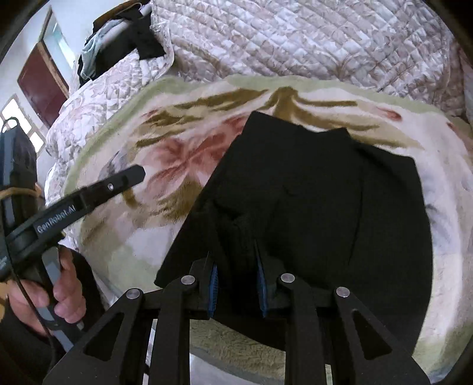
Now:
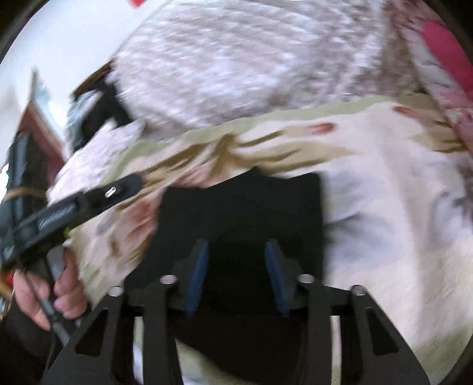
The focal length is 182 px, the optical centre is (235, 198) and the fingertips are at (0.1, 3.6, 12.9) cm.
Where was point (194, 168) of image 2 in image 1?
[245, 112]
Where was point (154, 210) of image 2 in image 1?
[191, 151]
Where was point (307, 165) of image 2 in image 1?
[389, 145]
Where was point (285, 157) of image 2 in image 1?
[365, 130]
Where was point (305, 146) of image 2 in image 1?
[382, 125]
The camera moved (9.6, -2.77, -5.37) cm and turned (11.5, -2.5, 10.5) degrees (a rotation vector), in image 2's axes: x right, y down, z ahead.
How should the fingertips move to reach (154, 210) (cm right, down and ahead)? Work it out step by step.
Match in image 1: (191, 151)
Lens distortion: too large to triangulate
Estimated depth: about 33.6 cm
Right of the camera: about -16.2 cm
Down from the camera: about 2.4 cm
From the fingertips = (right, down, depth) - fingertips = (-16.2, 2.4, 33.6) - (0.1, 3.6, 12.9) = (-16.3, -1.2, 20.7) cm
If I closed now, would that point be between the fingertips? no
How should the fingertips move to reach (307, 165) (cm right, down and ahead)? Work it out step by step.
Match in image 1: (389, 145)
Lens distortion: too large to triangulate
Estimated depth: about 22.2 cm
Right of the camera: about 9.4 cm
Down from the camera: about -4.3 cm
From the fingertips = (right, down, depth) - fingertips = (9.4, -4.3, 22.2) - (0.1, 3.6, 12.9) = (9.3, -7.9, 9.3) cm
If I closed now, would that point be between the fingertips? no
